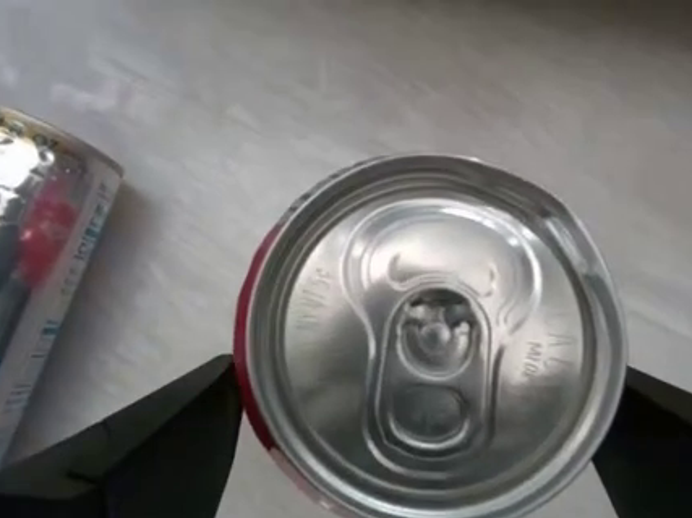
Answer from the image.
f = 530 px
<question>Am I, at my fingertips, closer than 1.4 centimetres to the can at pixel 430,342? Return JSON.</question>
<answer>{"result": false}</answer>
